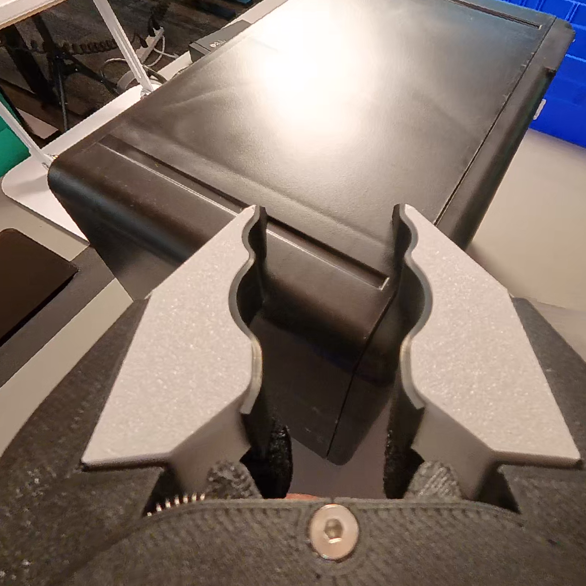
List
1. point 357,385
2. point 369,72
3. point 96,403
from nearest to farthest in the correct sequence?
point 96,403, point 357,385, point 369,72

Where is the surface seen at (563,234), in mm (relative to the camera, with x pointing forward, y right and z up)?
(403, 292, 64)

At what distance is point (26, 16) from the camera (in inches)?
13.57

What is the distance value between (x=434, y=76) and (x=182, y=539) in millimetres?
214

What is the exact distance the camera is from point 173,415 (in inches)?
2.87

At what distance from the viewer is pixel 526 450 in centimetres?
6.2

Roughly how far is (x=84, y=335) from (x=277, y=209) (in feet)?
0.927

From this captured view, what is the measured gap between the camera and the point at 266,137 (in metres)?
0.172

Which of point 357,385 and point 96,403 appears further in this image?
point 357,385

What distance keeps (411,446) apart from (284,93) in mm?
166

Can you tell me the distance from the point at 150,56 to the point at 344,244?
221.0 cm

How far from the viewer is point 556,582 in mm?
46

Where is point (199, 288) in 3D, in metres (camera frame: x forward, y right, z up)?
(0.100, -0.022, 0.002)

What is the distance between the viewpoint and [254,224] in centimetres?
12.2

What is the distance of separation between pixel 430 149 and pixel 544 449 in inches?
5.41

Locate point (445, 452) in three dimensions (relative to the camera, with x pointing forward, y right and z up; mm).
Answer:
(68, 26, -26)

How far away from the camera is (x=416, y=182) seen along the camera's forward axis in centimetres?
15.7

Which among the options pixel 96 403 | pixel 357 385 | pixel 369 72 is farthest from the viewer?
pixel 369 72

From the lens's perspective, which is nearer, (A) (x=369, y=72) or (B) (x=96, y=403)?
(B) (x=96, y=403)

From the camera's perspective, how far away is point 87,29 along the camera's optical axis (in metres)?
2.085

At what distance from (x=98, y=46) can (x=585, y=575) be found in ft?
7.417

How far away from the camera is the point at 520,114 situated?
178 millimetres
